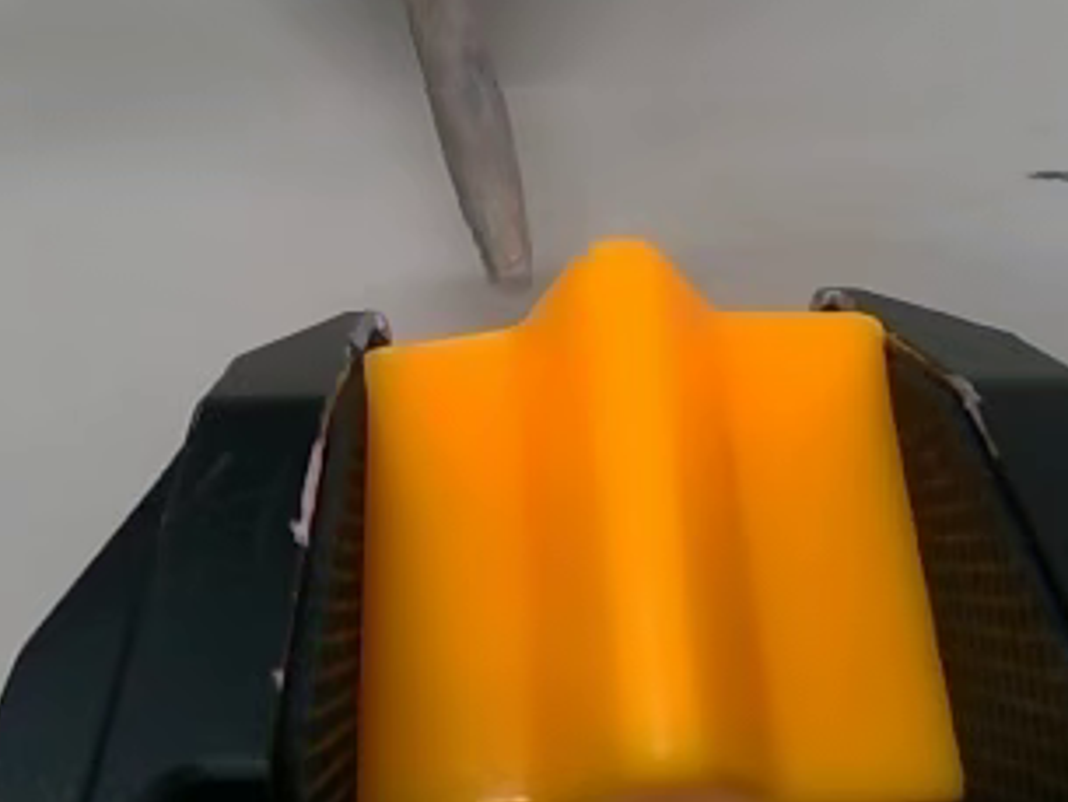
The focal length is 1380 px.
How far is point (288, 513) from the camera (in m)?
0.068
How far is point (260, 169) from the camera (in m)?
0.118
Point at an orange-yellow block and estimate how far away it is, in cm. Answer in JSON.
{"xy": [653, 632], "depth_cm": 6.9}
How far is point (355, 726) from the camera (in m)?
0.075
